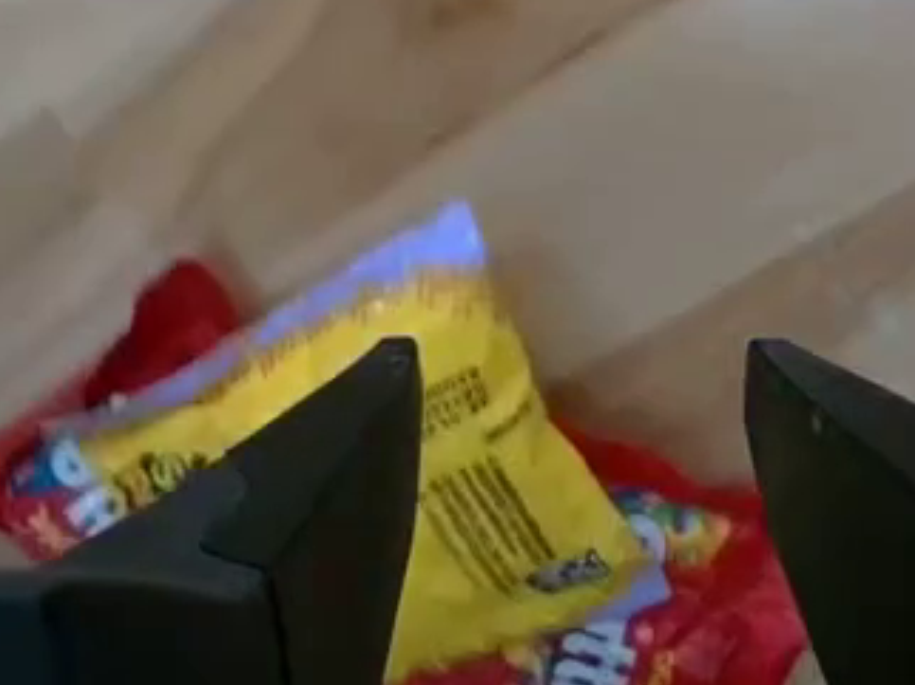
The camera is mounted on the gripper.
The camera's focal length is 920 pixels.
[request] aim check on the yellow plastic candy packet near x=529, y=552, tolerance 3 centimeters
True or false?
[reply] false
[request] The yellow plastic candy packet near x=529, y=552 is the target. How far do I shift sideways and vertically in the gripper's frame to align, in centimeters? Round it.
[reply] It's 1 centimeter to the left and 4 centimeters down in the gripper's frame.
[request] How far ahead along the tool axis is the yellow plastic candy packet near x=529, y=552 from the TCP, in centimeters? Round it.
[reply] I'd say 2 centimeters.
